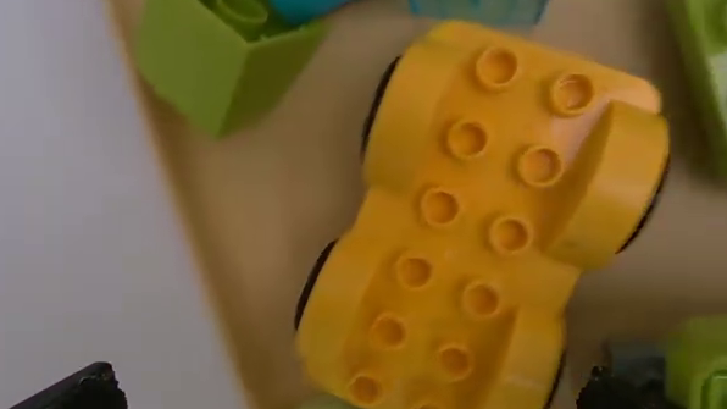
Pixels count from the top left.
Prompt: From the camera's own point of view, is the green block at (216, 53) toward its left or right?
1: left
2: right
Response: 1

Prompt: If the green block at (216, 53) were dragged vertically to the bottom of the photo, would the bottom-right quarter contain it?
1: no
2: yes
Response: 1

